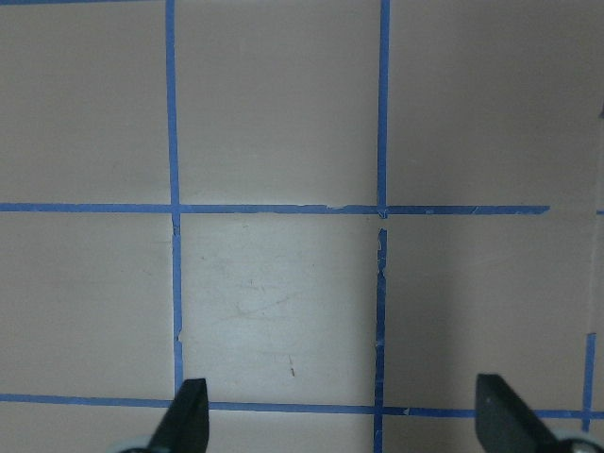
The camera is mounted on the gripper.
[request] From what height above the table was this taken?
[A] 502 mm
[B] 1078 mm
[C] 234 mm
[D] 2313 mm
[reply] A
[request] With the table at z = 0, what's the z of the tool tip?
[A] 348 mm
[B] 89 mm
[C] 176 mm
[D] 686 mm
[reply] A
